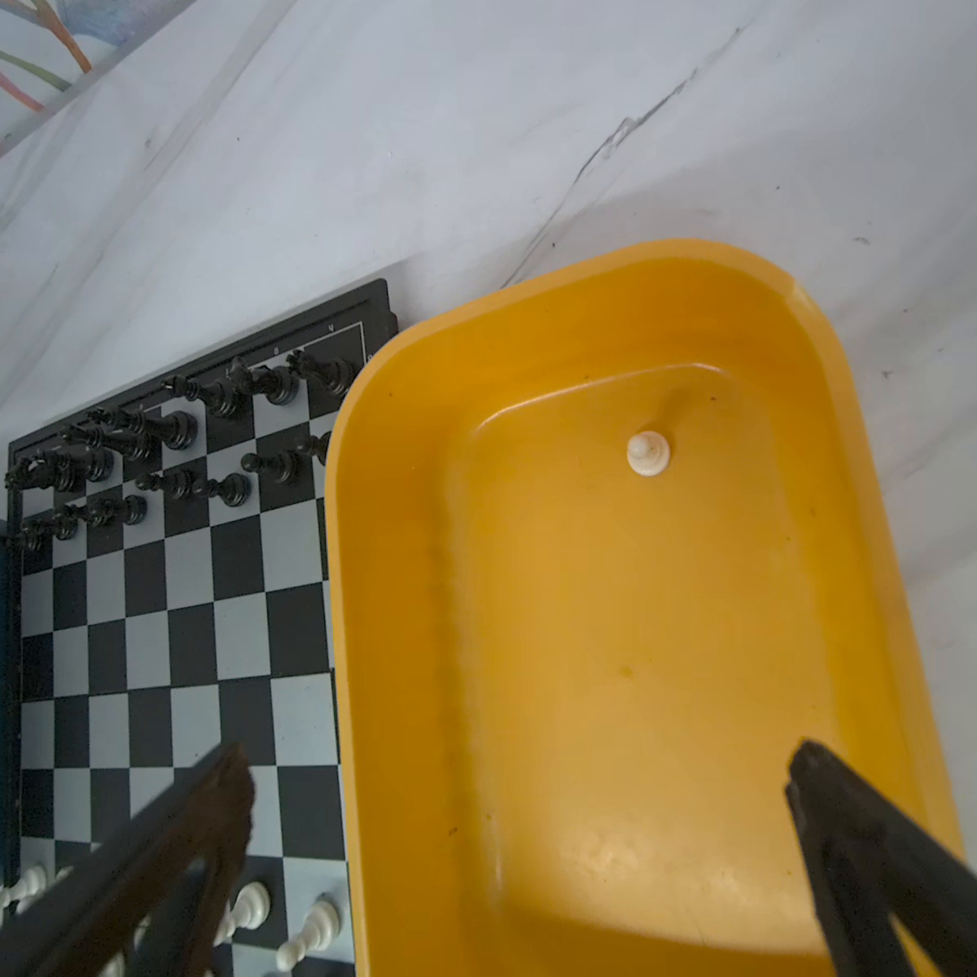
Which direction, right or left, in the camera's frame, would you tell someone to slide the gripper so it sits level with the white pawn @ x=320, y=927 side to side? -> left
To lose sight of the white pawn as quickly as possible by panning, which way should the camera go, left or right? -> right
